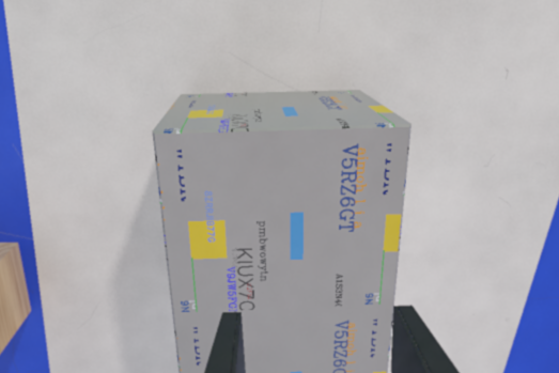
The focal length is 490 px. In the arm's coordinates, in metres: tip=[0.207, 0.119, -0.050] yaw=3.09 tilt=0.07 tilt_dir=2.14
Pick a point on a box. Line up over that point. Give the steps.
Box: at (284, 236)
Going straight down, the gripper lands at: (298, 258)
Gap right in the image ≈ -0.004 m
Gap up in the image ≈ 0.009 m
Image right, in the arm's axes = (cos(yaw), sin(yaw)) = (cos(3.09), sin(3.09)) = (-0.999, 0.052)
Image up, in the arm's axes = (-sin(yaw), cos(yaw)) = (-0.052, -0.999)
Move = gap right · image right + gap up · image up = -0.004 · (-0.999, 0.052) + 0.009 · (-0.052, -0.999) = (0.004, -0.009) m
Target = tip + move = (0.207, 0.119) + (0.004, -0.009) = (0.211, 0.110) m
Distance to move = √(0.004² + (-0.009)²) = 0.010 m
Already lined up (within 0.02 m)? 0.010 < 0.02, so yes
